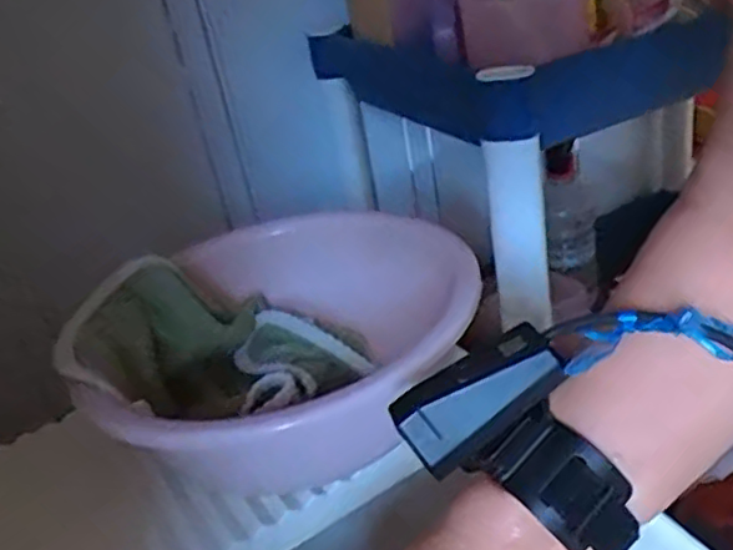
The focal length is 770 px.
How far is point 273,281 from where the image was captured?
526 mm

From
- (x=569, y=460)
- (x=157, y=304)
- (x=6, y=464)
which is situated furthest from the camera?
(x=6, y=464)

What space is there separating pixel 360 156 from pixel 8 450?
1.324ft

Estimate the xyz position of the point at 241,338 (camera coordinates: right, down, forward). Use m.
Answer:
(-0.077, 0.040, 0.494)

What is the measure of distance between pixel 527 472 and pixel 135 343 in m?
0.248

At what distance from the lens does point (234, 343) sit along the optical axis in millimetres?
490

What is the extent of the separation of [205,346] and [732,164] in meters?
0.315

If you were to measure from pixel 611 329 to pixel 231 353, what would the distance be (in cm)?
26.2

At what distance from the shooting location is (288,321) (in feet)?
1.623

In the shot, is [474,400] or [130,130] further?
[130,130]

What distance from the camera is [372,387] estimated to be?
1.150 ft

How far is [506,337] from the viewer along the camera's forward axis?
0.316 metres

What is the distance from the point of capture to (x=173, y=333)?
466 mm

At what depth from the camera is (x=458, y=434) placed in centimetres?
30.2

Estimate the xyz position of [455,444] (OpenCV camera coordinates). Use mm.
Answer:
(36, 68, 303)

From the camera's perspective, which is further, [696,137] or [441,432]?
[696,137]

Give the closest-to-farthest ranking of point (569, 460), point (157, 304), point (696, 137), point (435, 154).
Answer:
point (569, 460), point (157, 304), point (435, 154), point (696, 137)

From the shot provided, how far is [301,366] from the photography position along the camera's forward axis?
46.7cm

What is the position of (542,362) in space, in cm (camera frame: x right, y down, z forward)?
(7.1, 3.5, 30.0)

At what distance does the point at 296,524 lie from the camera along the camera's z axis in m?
0.406

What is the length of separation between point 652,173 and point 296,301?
2.012 ft

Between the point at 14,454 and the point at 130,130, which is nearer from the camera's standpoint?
the point at 14,454

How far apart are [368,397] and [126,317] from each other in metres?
0.169
